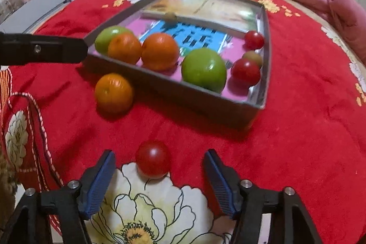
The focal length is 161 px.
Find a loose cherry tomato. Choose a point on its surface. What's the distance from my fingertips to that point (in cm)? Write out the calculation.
Where the fingertips would meet: at (162, 154), depth ~ 12.9 cm
Loose cherry tomato: at (153, 159), depth ~ 11.6 cm
Ahead = object depth - fingertip depth = 11.6 - 12.9 = -1.3 cm
Right of the fingertips ~ -0.7 cm
Down from the fingertips ~ 0.0 cm
Total distance = sqrt(ahead**2 + right**2 + down**2) = sqrt((-1.3)**2 + (-0.7)**2 + 0.0**2) = 1.5 cm
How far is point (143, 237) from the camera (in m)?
0.096
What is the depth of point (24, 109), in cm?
18.3
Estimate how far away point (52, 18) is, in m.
0.356
